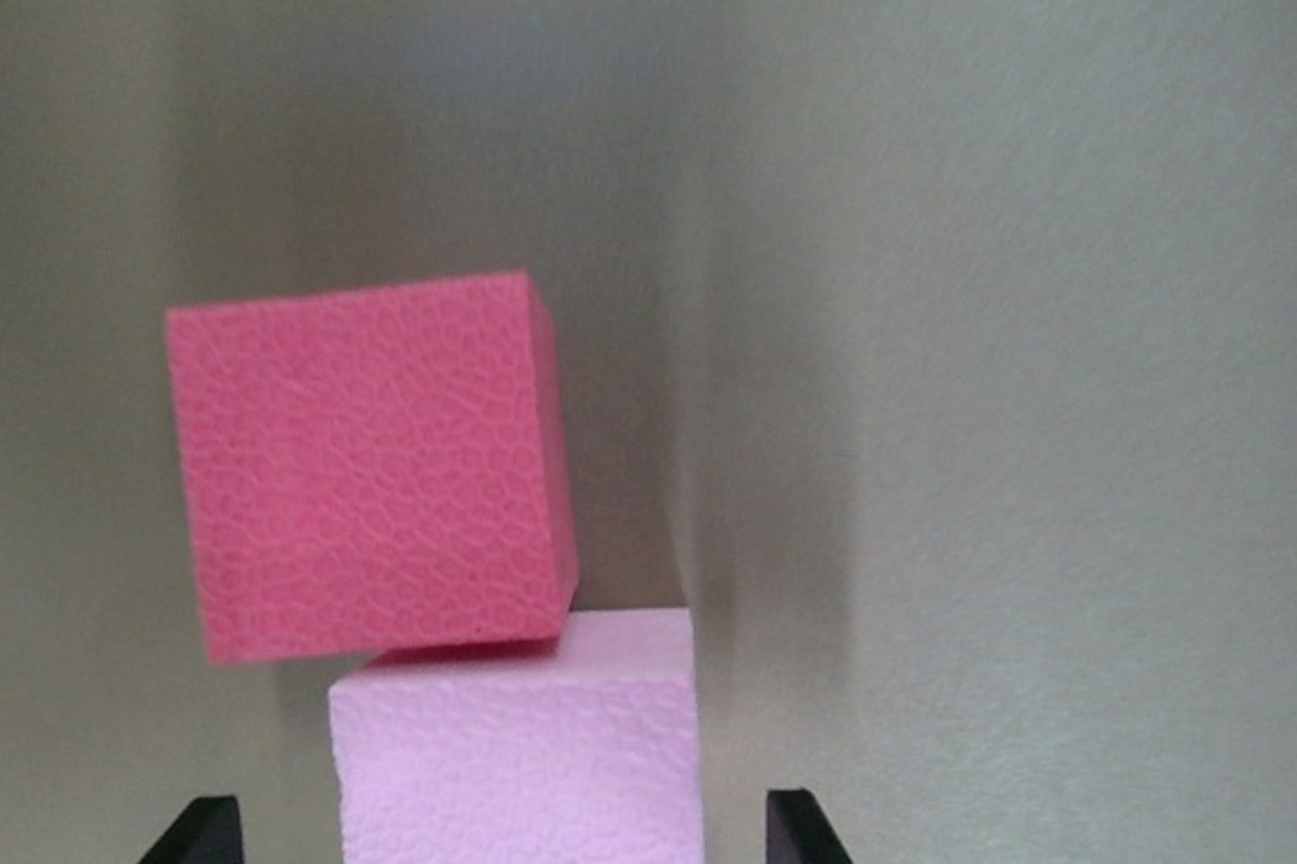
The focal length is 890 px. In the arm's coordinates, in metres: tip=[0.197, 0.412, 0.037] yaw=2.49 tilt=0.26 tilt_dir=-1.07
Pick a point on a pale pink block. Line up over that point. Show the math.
Pale pink block: pixel (521, 851)
Spot straight below the gripper: (506, 807)
Gap right in the picture ~ 0.010 m
Gap up in the picture ~ 0.002 m
Picture right, in the arm's axes = (cos(yaw), sin(yaw)) = (cos(2.49), sin(2.49)) = (-0.795, 0.606)
Picture up, in the arm's axes = (-sin(yaw), cos(yaw)) = (-0.606, -0.795)
Move = gap right * picture right + gap up * picture up = 0.010 * (-0.795, 0.606) + 0.002 * (-0.606, -0.795) = (-0.009, 0.004) m
New position = tip + move = (0.197, 0.412) + (-0.009, 0.004) = (0.188, 0.416) m
Distance to move = sqrt((-0.009)**2 + 0.004**2) = 0.010 m
Already lined up (within 0.02 m)? 0.010 < 0.02, so yes
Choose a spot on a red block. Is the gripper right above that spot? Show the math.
Red block: pixel (374, 464)
Spot straight below the gripper: (506, 807)
Gap right in the picture ~ -0.014 m
Gap up in the picture ~ 0.063 m
Picture right, in the arm's axes = (cos(yaw), sin(yaw)) = (cos(2.49), sin(2.49)) = (-0.795, 0.606)
Picture up, in the arm's axes = (-sin(yaw), cos(yaw)) = (-0.606, -0.795)
Move = gap right * picture right + gap up * picture up = -0.014 * (-0.795, 0.606) + 0.063 * (-0.606, -0.795) = (-0.027, -0.059) m
New position = tip + move = (0.197, 0.412) + (-0.027, -0.059) = (0.170, 0.353) m
Distance to move = sqrt((-0.027)**2 + (-0.059)**2) = 0.065 m
Lined up (within 0.02 m)? 0.065 >= 0.02, so no
